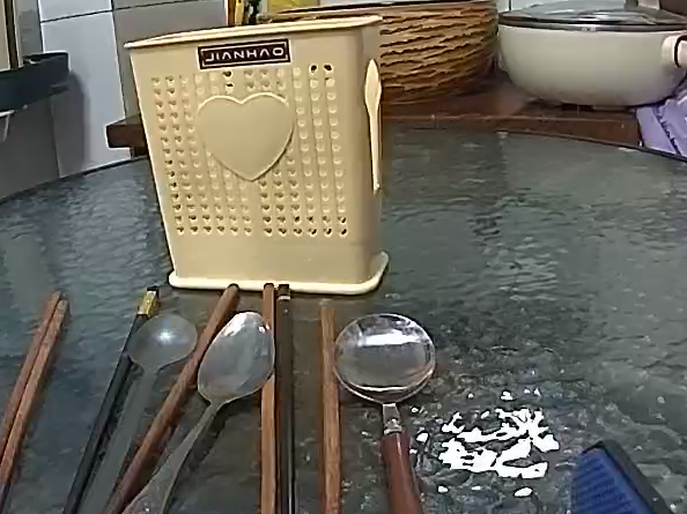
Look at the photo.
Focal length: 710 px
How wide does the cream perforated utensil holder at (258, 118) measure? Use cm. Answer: 13.6
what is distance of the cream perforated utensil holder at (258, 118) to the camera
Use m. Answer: 0.392
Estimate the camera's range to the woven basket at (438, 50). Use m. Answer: 0.964
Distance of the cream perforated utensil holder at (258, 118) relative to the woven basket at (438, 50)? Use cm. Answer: 65.0
